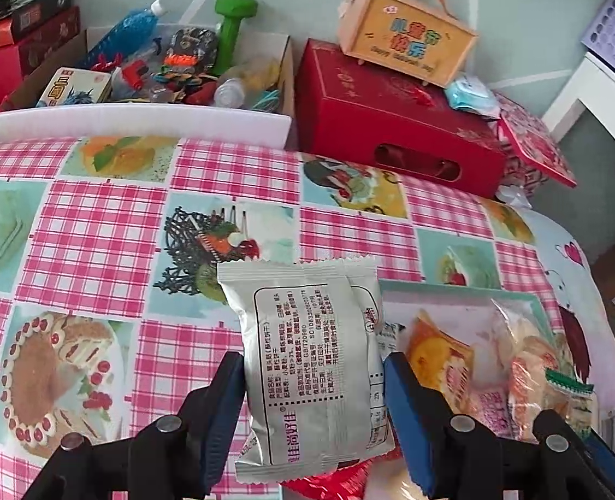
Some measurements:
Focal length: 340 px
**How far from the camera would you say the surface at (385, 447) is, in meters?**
about 0.109 m

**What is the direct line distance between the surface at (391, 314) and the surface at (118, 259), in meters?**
about 0.236 m

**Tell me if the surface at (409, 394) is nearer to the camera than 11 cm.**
yep

